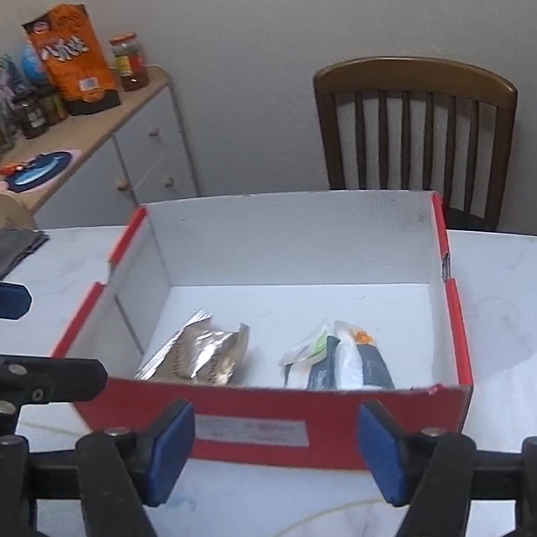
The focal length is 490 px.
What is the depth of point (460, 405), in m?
0.27
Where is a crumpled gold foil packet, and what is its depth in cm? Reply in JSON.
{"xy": [196, 354], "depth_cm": 39.7}
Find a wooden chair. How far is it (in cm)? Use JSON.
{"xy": [416, 75], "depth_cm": 96.0}
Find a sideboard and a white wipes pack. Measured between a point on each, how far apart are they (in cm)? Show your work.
Sideboard: at (104, 135), depth ≈ 86.9 cm
White wipes pack: at (342, 360), depth ≈ 36.3 cm
Offset in the image plane ≈ 52.1 cm
Depth offset = 86.9 - 36.3 = 50.6 cm
Straight-line distance = √(offset in the image plane² + depth offset²) = √(52.1² + 50.6²) = 72.6 cm
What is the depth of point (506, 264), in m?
0.48
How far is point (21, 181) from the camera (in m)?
0.76
